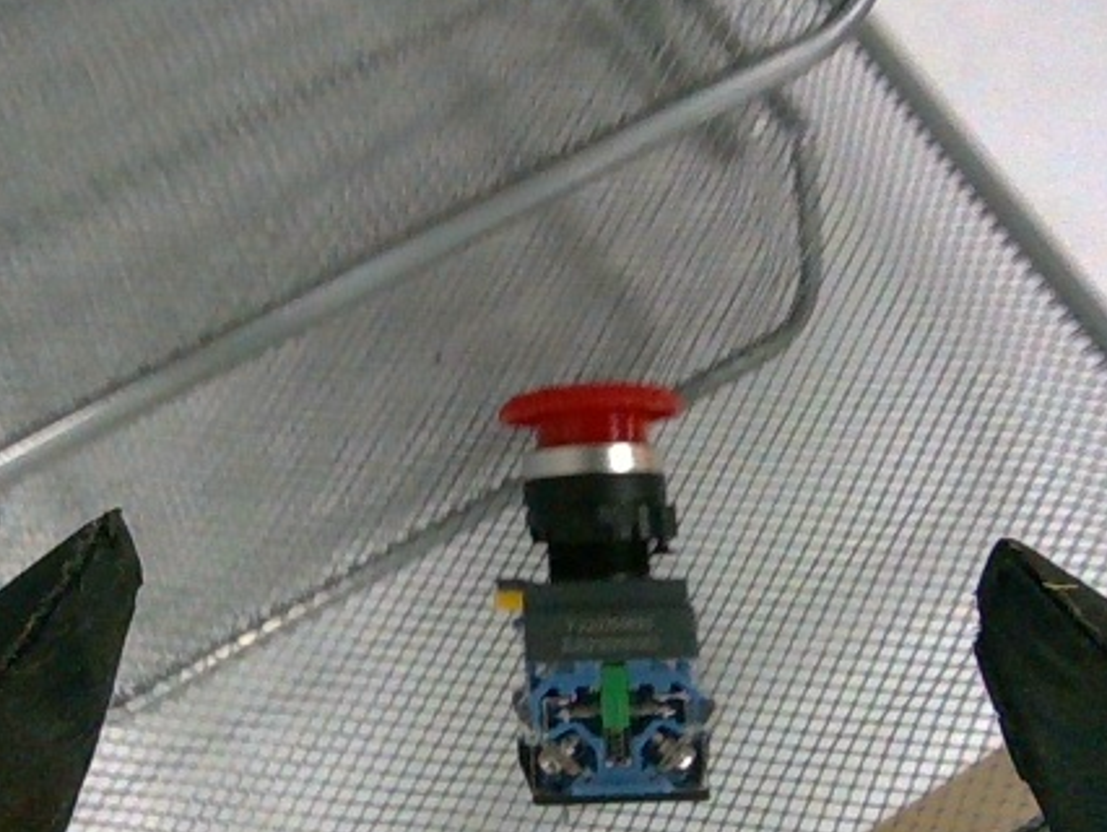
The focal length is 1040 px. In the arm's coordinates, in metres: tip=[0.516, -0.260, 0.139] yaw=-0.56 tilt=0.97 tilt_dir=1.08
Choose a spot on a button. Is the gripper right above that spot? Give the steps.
Button: at (604, 640)
Where the gripper would land: (538, 661)
Gap right in the image ≈ 0.013 m
Gap up in the image ≈ 0.004 m
Image right, in the arm's axes = (cos(yaw), sin(yaw)) = (cos(-0.56), sin(-0.56)) = (0.847, -0.531)
Image up, in the arm's axes = (-sin(yaw), cos(yaw)) = (0.531, 0.847)
Move = gap right × image right + gap up × image up = 0.013 × (0.847, -0.531) + 0.004 × (0.531, 0.847) = (0.013, -0.004) m
Goal = tip + move = (0.516, -0.260) + (0.013, -0.004) = (0.529, -0.264) m
Distance to move = √(0.013² + (-0.004)²) = 0.014 m
Lined up (within 0.02 m)? 0.014 < 0.02, so yes
